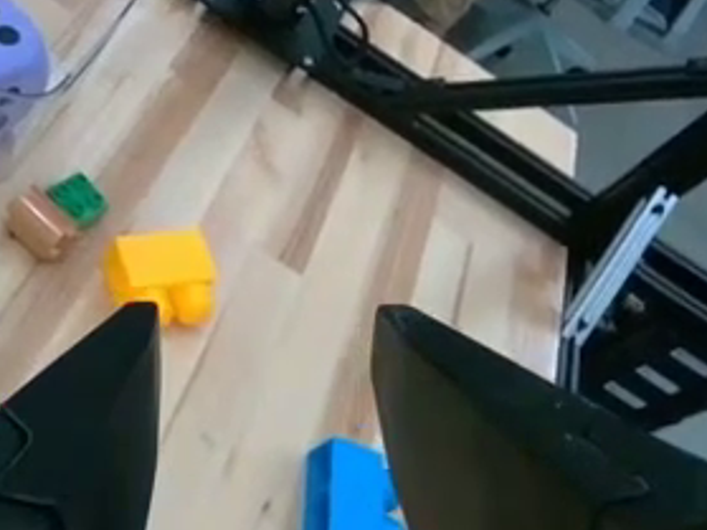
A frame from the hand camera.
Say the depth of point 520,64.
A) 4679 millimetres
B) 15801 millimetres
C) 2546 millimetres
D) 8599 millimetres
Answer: C
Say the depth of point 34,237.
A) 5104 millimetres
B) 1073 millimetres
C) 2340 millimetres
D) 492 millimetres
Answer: D
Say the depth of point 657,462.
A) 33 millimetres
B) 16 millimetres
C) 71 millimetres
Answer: C
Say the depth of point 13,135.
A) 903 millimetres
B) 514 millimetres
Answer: B
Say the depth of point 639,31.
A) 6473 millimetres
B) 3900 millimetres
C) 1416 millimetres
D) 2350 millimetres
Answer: D
